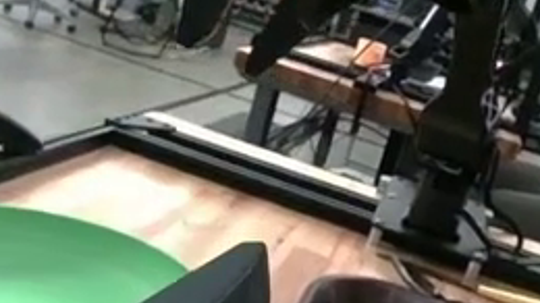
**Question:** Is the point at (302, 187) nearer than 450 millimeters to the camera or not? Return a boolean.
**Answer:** False

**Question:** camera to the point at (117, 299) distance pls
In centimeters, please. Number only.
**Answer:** 45.8

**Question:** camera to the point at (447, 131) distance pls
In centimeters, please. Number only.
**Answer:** 66.1

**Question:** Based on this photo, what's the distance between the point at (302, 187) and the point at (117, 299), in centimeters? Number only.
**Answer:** 34.4

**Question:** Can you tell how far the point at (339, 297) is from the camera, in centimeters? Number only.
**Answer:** 54.7

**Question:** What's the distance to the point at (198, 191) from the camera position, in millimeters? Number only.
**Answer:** 726

